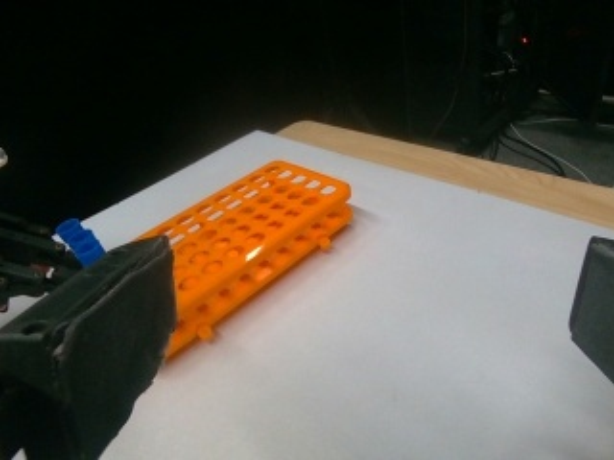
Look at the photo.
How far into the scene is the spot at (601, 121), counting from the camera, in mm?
It's roughly 1710 mm from the lens.
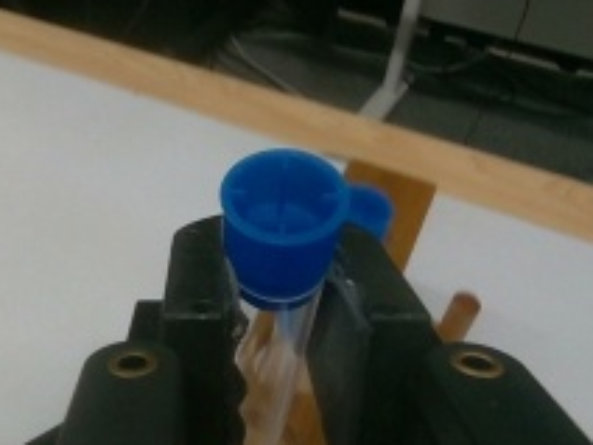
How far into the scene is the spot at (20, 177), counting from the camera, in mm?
It's roughly 344 mm from the lens.
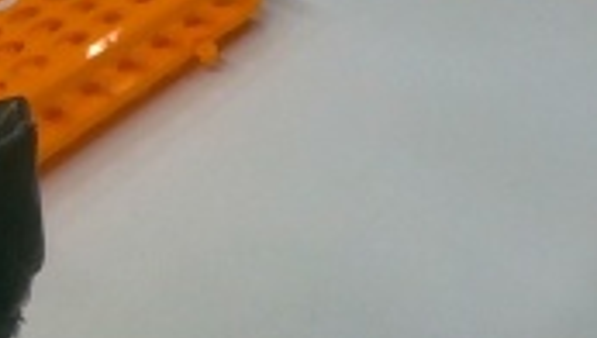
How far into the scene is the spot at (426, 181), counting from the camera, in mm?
It's roughly 316 mm from the lens.
